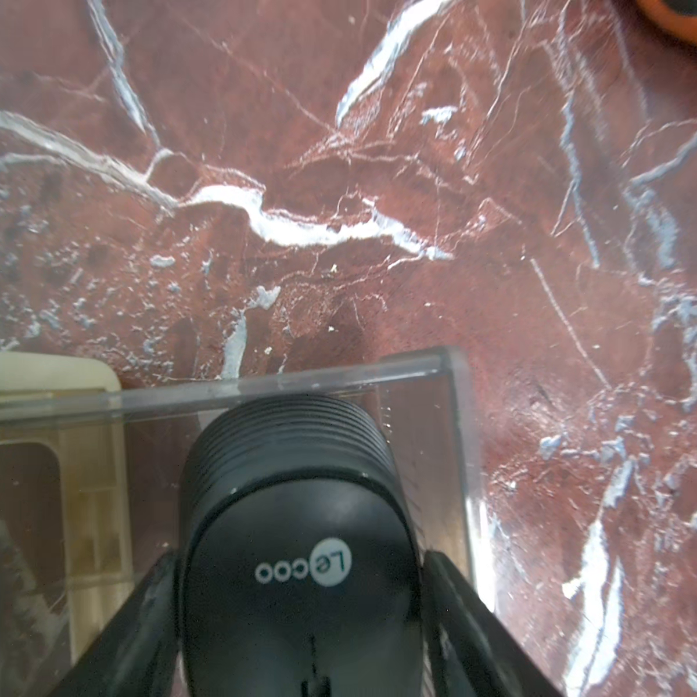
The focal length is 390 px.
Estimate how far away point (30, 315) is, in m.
0.165
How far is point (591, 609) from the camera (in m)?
0.160
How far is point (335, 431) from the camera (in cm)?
9.3
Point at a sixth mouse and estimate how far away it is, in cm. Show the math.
Pixel: (300, 543)
Endpoints: (179, 545), (417, 545)
Size in pixels = 417 - 179 = 238 px
Physical size ≈ 5.2 cm
Distance from the camera = focal length * physical size / size in pixels = 390 * 5.2 / 238 = 8.5 cm
